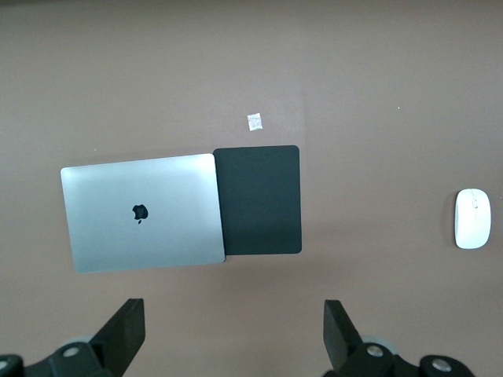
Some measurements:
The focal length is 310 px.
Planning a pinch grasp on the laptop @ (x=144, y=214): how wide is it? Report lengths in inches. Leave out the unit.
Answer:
8.2
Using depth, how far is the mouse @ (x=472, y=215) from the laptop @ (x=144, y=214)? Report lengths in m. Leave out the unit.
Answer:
0.611
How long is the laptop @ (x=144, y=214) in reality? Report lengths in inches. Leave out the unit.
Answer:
11.9
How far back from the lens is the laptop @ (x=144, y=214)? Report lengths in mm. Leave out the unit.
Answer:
584
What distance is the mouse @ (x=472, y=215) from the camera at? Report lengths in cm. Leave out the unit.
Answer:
55.1
